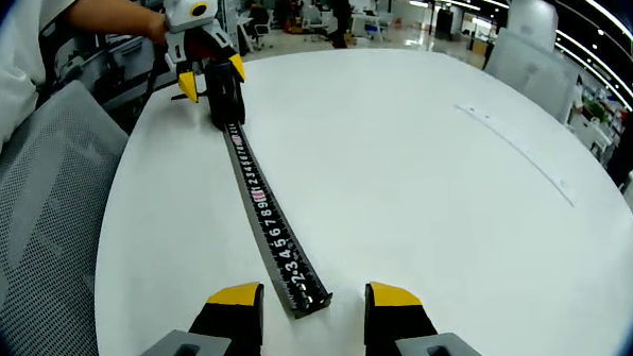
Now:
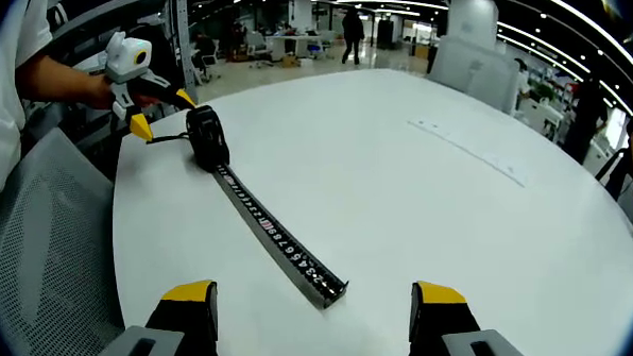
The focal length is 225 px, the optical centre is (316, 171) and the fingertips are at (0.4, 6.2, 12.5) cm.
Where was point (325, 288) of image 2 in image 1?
[302, 293]
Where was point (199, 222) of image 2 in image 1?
[192, 183]
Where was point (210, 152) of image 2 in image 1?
[226, 110]
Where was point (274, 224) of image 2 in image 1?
[268, 197]
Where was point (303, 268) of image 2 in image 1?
[283, 259]
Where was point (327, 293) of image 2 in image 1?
[303, 301]
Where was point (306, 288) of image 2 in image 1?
[280, 287]
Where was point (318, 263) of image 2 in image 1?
[303, 257]
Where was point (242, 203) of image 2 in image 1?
[241, 167]
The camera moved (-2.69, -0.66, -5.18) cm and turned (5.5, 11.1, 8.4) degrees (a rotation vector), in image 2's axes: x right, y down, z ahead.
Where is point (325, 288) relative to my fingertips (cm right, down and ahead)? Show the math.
Match in image 1: (302, 293)
Lens distortion: large, but it mostly cancels out here
With the camera's turn undone = (302, 293) rotated by (-5.5, -11.1, -8.4) degrees = (277, 330)
Disparity in x = 277 − 325 = -48 px
Pixels from centre = 277 − 316 = -39 px
Depth = (focal length × move right − pixels from centre × move ahead) ÷ disparity = (225 × (-2.69) − (-39) × (-5.18)) ÷ (-48) = (-605.25 − 202.02) ÷ (-48) = -807.27 ÷ (-48) = 16.8 cm
Right of the camera ≈ 0.8 cm
Down from the camera ≈ 9.7 cm
Offset = (right, down, depth) − fingertips = (0.8, 9.7, 16.8) − (0.4, 6.2, 12.5) = (0.4, 3.5, 4.3) cm
Between the fingers? no
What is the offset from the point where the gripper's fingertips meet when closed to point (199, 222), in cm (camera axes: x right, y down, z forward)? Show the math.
Match in image 1: (192, 183)
Lens distortion: large, but it mostly cancels out here
With the camera's turn undone = (192, 183) rotated by (-5.5, -11.1, -8.4) degrees = (131, 233)
Disparity in x = 131 − 199 = -68 px
Pixels from centre = 131 − 316 = -185 px
Depth = (focal length × move right − pixels from centre × move ahead) ÷ disparity = (225 × (-2.69) − (-185) × (-5.18)) ÷ (-68) = (-605.25 − 958.3) ÷ (-68) = -1563.55 ÷ (-68) = 23.0 cm
Right of the camera ≈ -13.5 cm
Down from the camera ≈ 5.9 cm
Offset = (right, down, depth) − fingertips = (-13.5, 5.9, 23.0) − (0.4, 6.2, 12.5) = (-13.9, -0.3, 10.5) cm
Between the fingers? no
